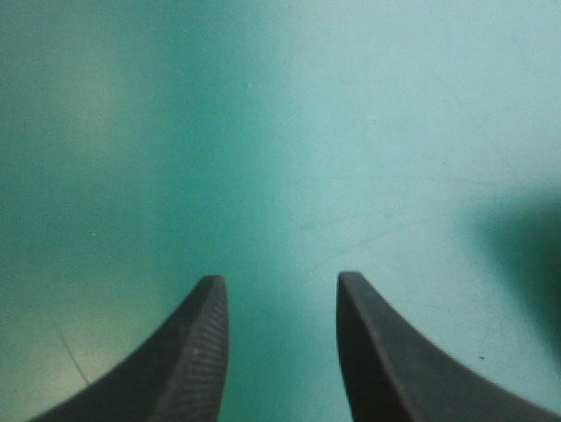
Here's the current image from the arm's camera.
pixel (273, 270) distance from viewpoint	281 millimetres.
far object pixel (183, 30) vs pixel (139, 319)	Pixel (183, 30).
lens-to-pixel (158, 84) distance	308 millimetres.
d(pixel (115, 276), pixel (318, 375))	134 millimetres.
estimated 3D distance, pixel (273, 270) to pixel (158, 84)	148 millimetres.
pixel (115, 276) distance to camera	280 millimetres.
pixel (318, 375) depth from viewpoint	268 millimetres.
